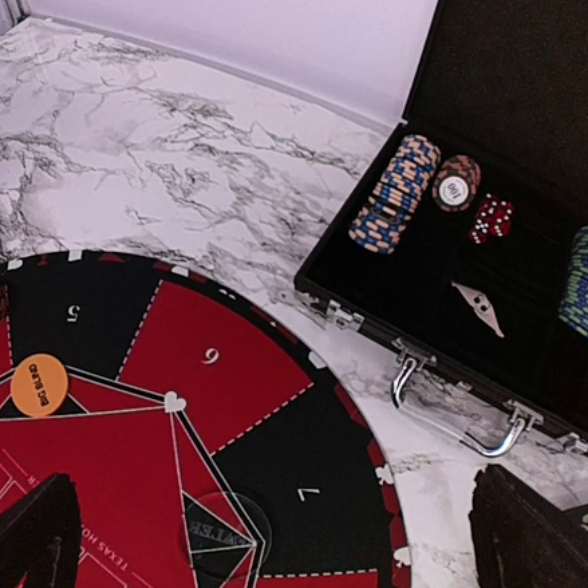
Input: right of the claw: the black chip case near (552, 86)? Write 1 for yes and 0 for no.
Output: 1
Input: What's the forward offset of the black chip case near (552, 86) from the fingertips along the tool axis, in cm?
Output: 28.2 cm
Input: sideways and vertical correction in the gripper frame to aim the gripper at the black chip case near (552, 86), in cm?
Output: right by 22.9 cm / up by 8.7 cm
